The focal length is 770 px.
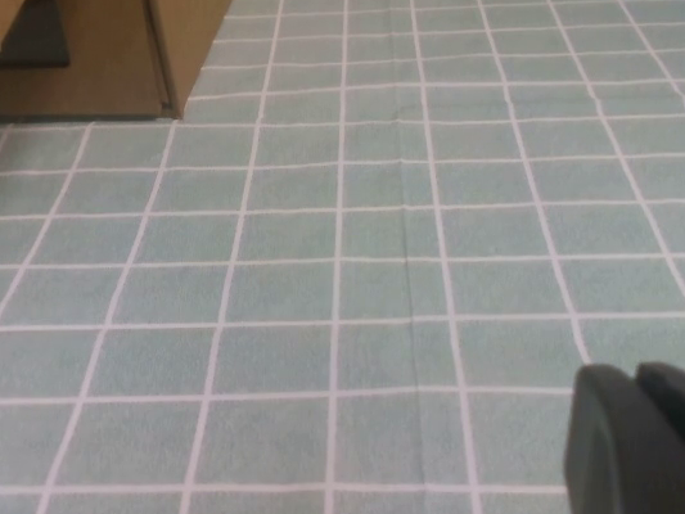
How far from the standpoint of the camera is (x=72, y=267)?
34.9 cm

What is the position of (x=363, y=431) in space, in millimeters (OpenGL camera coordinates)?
(7, -61, -272)

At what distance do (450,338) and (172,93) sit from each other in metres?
0.229

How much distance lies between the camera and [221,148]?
1.384ft

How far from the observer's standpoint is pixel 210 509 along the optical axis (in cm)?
25.1

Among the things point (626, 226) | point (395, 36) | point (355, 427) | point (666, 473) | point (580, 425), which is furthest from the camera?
point (395, 36)

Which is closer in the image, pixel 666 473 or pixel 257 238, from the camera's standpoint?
pixel 666 473

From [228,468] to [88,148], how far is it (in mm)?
234

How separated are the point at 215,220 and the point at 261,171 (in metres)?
0.045

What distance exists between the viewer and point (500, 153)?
1.337 feet

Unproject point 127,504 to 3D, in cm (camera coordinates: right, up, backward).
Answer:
(-7.0, -8.1, -25.4)

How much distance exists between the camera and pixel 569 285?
1.072ft

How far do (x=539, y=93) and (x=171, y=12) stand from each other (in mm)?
211

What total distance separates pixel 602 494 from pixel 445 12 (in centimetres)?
49.4

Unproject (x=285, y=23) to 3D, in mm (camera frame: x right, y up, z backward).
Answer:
(-39, 163, -546)

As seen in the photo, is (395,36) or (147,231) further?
(395,36)

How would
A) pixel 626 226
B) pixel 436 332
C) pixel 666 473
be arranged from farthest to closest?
pixel 626 226
pixel 436 332
pixel 666 473

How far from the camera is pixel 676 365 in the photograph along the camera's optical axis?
29.1cm

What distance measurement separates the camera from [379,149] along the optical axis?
1.362 feet

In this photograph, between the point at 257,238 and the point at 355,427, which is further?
the point at 257,238

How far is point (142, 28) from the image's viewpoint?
408 mm

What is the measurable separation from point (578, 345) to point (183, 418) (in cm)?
15.2

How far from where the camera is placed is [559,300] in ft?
1.052
